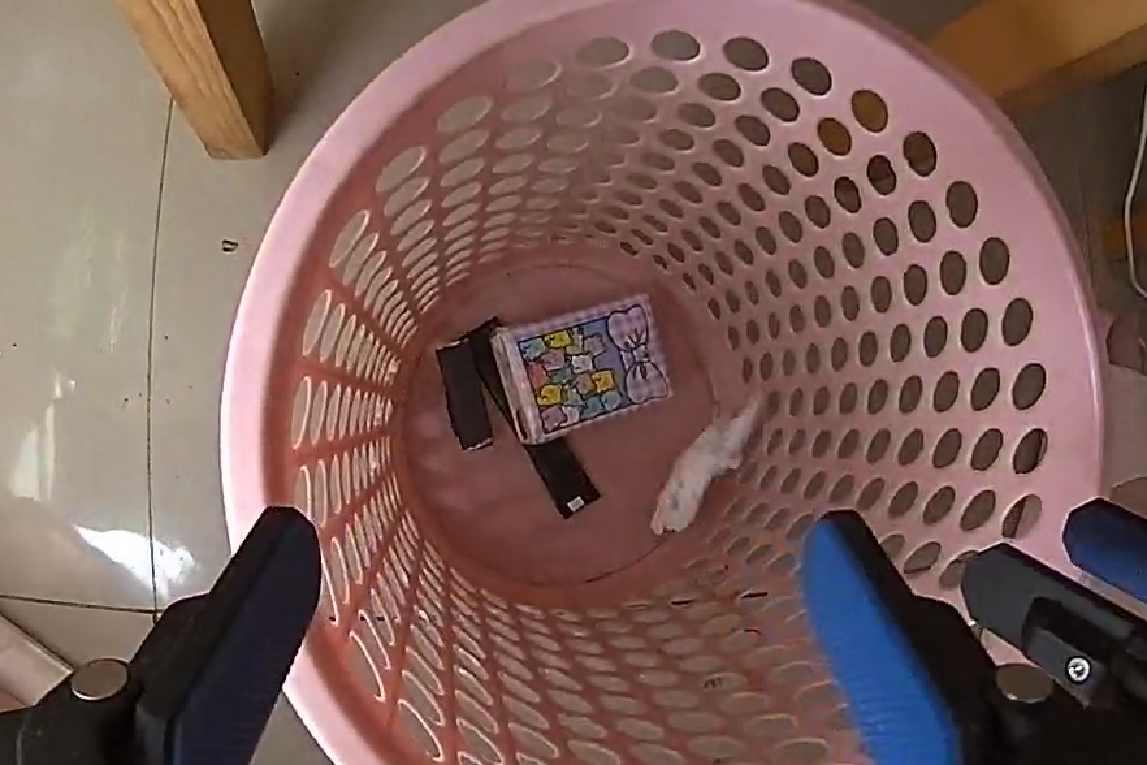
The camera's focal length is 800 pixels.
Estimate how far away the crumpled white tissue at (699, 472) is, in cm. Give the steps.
True span ~ 8.2 cm
Edges: (652, 528), (760, 401)
Span in pixels = sqrt((760 - 652)**2 + (528 - 401)**2) = 167 px
Distance from the camera = focal length * true span / span in pixels = 800 * 8.2 / 167 = 39.3 cm
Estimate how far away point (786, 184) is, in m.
0.278
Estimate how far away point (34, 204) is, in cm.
33.9
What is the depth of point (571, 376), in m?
0.360
